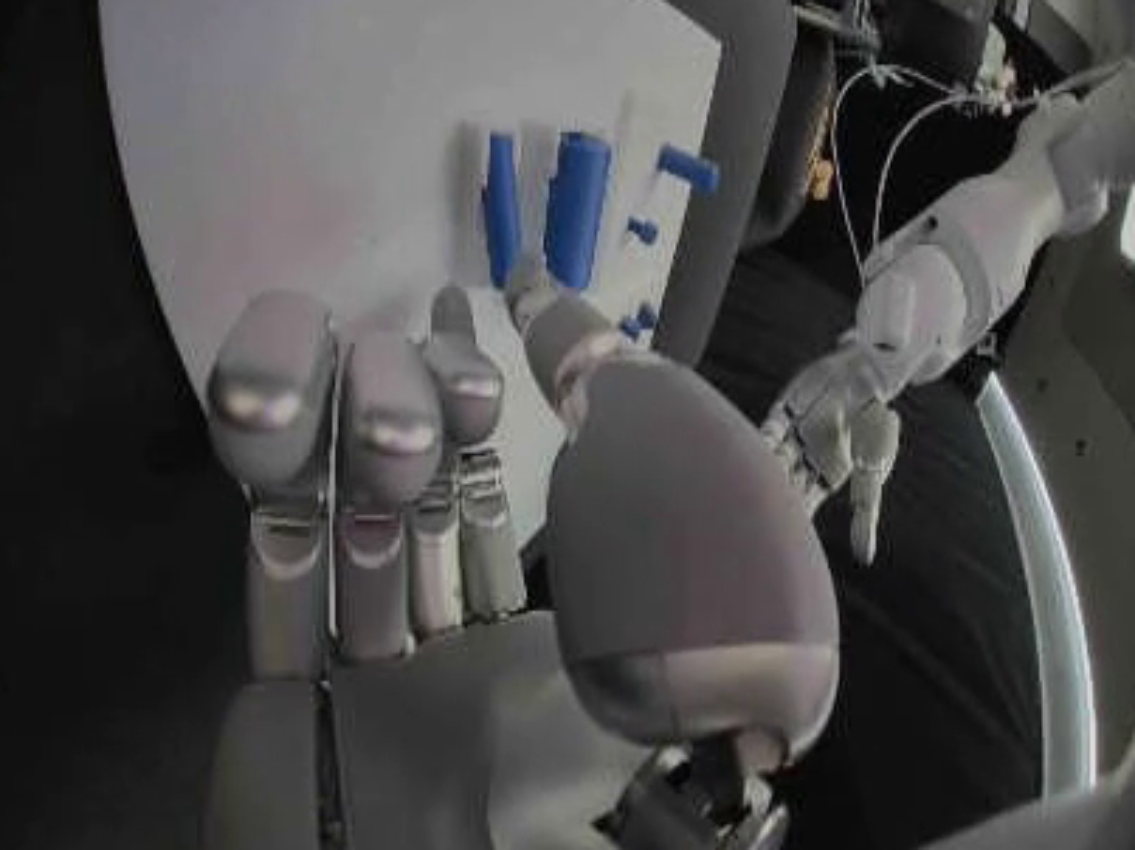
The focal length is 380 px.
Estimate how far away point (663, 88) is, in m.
0.214
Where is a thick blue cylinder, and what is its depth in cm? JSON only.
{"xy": [578, 181], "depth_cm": 15.3}
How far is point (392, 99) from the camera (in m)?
0.104
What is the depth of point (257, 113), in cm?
7.7
